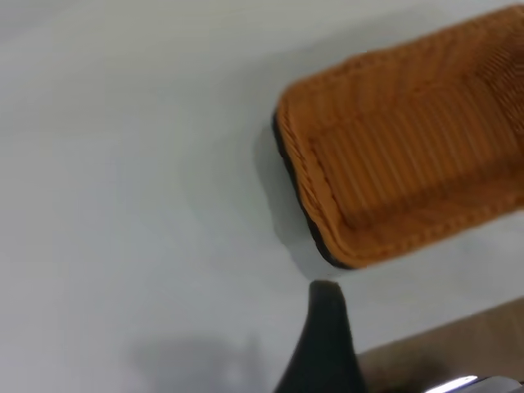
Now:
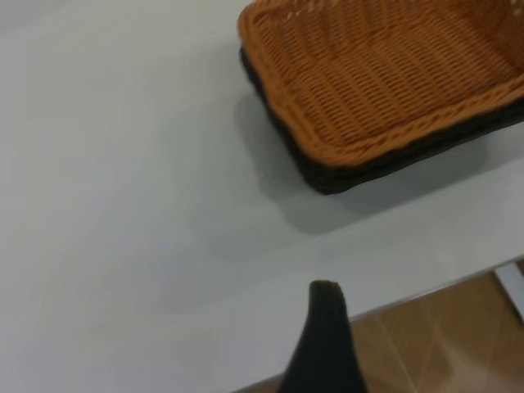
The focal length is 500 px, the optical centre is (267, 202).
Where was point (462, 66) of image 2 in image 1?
[476, 142]
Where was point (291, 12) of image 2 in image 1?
[325, 88]
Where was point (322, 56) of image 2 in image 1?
[347, 116]
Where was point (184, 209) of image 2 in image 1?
[206, 252]
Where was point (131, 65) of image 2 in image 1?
[154, 88]
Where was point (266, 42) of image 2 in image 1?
[299, 117]
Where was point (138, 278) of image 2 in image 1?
[165, 319]
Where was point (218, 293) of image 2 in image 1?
[235, 337]
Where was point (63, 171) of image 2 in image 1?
[91, 205]
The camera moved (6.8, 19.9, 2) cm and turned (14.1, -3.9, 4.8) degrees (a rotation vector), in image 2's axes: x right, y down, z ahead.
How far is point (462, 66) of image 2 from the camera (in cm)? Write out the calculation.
Same point in image 1: (476, 142)
Lens distortion: small
With the camera's turn undone = (476, 142) rotated by (-14.1, 3.9, -4.8) degrees = (516, 246)
Disparity in y = 246 − 66 = 180 px
Pixels from centre = 246 − 202 = 44 px
Depth = (focal length × move down − pixels from centre × move ahead) / disparity = (500 × 19.9 − 44 × 2) / 180 = (9950 − 88) / 180 = 9862 / 180 = 54.8 cm
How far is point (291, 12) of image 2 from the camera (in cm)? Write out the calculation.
Same point in image 1: (325, 88)
Lens distortion: small
With the camera's turn undone = (325, 88) rotated by (-14.1, 3.9, -4.8) degrees = (353, 207)
Disparity in y = 207 − 12 = 195 px
Pixels from centre = 207 − 202 = 5 px
Depth = (focal length × move down − pixels from centre × move ahead) / disparity = (500 × 19.9 − 5 × 2) / 195 = (9950 − 10) / 195 = 9940 / 195 = 51.0 cm
